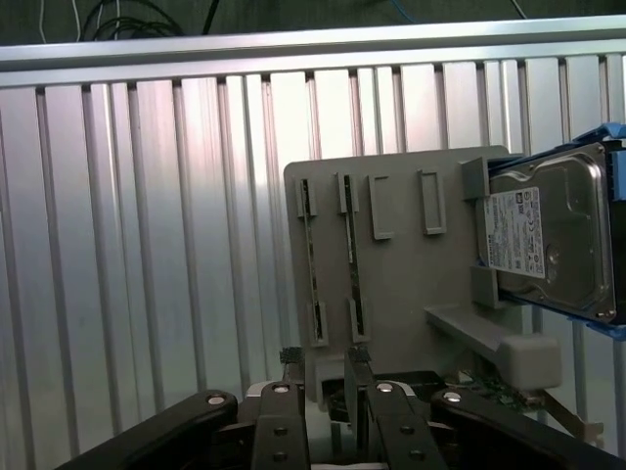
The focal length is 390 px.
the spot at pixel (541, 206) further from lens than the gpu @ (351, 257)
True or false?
false

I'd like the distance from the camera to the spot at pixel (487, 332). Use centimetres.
~26.2 centimetres

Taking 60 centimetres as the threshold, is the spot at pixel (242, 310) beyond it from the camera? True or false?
false

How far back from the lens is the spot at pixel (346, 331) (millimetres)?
~342 millimetres

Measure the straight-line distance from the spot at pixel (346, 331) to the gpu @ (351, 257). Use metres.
~0.067 metres

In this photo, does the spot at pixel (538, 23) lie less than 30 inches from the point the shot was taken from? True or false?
true

